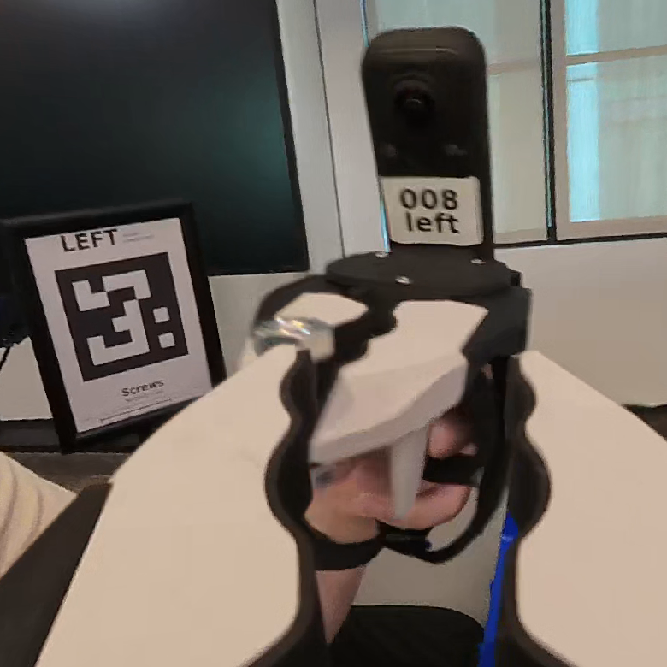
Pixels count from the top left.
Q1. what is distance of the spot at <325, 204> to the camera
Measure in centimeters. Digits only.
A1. 292.1

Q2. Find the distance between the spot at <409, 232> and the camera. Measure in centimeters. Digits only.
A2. 29.2

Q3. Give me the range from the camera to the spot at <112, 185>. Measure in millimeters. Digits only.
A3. 1634

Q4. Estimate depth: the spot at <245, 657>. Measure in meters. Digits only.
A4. 0.069

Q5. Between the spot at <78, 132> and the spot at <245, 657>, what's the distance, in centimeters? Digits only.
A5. 170.4

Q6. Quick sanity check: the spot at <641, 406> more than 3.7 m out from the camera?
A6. no

